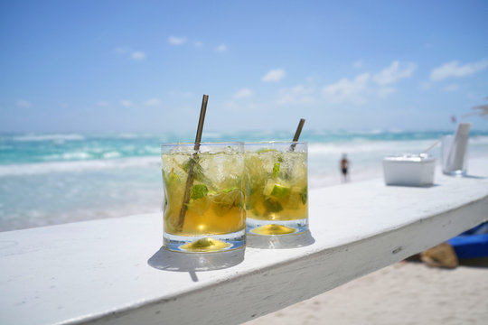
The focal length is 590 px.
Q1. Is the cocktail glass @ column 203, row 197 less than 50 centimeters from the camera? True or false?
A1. False.

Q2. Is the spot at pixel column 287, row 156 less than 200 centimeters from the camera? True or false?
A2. True.

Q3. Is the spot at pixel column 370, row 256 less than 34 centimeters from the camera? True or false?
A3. False.

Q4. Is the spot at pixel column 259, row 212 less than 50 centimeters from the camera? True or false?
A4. False.

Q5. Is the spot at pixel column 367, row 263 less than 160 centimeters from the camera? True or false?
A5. True.

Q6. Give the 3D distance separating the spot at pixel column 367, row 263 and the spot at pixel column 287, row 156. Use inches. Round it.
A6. 6

